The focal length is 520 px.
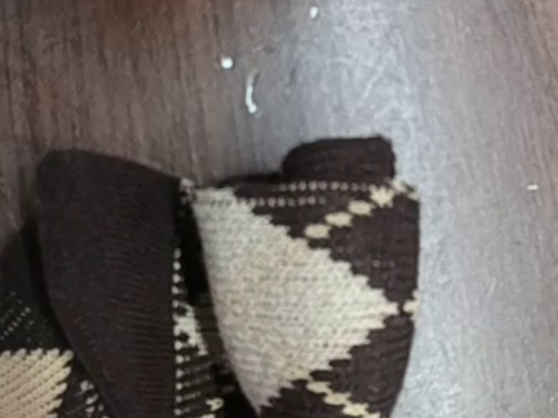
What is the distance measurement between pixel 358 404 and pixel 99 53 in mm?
79

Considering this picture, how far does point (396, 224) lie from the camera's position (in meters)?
0.076

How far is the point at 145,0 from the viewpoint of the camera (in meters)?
0.098

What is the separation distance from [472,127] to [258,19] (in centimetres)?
5.2

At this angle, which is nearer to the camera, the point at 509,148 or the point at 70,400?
the point at 70,400

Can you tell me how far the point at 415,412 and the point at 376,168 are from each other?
0.057 meters

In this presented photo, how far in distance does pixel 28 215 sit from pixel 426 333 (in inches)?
3.32

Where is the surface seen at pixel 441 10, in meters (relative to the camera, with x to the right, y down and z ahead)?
(0.036, -0.045, 0.108)

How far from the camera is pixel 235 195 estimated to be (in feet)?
0.255

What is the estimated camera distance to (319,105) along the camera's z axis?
10.3 cm

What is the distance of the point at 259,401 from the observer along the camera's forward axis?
76 mm

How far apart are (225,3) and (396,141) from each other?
4.5 centimetres

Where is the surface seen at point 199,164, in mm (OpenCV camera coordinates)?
(-15, -9, 99)

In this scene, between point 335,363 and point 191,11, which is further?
point 191,11

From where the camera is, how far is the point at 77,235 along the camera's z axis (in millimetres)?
88

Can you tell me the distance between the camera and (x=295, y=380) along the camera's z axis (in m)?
0.073

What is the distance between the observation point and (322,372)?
0.238 feet

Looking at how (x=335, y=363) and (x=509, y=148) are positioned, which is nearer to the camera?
(x=335, y=363)

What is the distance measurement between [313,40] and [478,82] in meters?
0.039

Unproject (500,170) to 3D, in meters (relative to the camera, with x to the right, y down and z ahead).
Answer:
(0.049, -0.009, 0.109)

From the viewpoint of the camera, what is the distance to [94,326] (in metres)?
0.085
